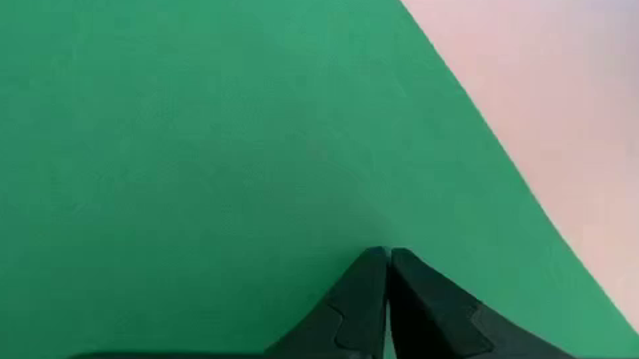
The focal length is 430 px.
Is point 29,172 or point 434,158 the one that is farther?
point 434,158

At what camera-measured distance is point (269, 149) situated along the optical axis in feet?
0.308

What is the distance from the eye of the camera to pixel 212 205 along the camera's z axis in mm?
89

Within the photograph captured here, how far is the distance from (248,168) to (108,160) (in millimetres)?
27

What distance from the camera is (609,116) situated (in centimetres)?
12.7

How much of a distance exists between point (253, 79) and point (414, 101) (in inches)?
1.56

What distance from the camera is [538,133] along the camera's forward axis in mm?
118

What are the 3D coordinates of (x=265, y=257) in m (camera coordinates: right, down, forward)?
(-0.011, 0.016, 0.091)

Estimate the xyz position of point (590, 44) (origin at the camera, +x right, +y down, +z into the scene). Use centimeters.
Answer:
(8.2, -4.1, 12.8)

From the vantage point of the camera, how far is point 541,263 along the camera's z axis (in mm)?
113

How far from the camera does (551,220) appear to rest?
11.6 cm

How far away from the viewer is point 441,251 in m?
0.104

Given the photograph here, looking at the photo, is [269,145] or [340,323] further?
[269,145]

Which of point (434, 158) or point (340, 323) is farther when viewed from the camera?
point (434, 158)

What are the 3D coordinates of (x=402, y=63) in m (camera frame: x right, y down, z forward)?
(0.021, -0.029, 0.107)

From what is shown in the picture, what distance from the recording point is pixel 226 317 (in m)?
0.087

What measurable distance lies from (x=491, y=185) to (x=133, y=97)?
0.286 feet

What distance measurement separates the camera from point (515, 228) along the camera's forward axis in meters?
0.112

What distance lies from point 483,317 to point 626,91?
107 millimetres
